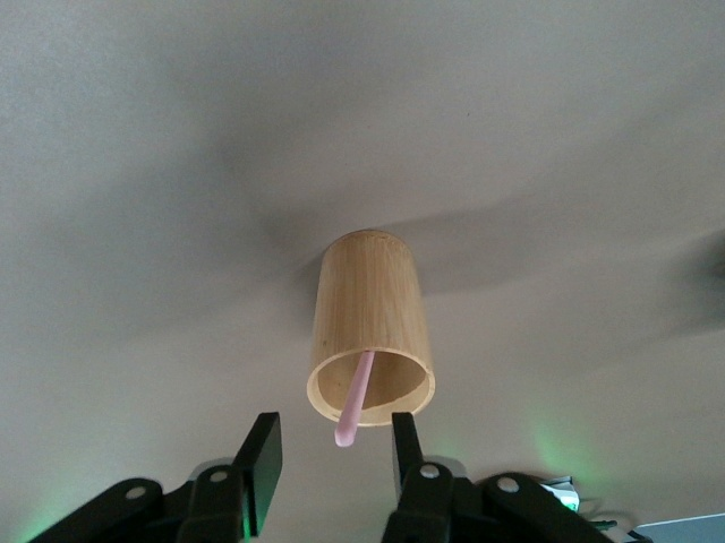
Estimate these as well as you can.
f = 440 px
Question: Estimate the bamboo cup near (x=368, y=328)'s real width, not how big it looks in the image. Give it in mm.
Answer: About 78 mm.

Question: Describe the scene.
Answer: A light wooden cylinder lies on its side on a plain pale surface, with a thin pink stick poking out of its open end. Two black gripper fingers reach in from the bottom of the view. Soft shadows and faint green light fall on the surface.

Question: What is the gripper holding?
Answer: Nothing.

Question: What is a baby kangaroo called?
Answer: A joey.

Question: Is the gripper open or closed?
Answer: The gripper is open.

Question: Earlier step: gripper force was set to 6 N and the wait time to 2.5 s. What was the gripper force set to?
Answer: 6 N

